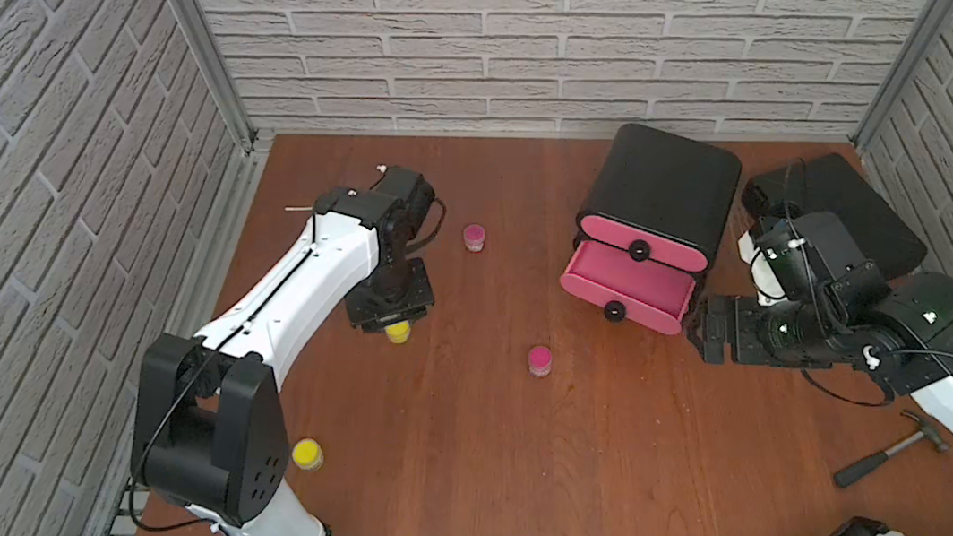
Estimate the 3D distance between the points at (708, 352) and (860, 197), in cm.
61.1
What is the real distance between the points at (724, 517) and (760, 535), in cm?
4.7
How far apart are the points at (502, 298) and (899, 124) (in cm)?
78.5
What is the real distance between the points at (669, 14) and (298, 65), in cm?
64.7
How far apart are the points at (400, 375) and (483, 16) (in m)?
0.581
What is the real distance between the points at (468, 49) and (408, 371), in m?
0.546
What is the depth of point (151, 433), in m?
0.460
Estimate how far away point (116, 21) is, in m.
0.877
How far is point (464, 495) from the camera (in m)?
0.829
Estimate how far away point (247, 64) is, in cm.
114.9
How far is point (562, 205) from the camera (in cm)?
113.2
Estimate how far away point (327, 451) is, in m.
0.865
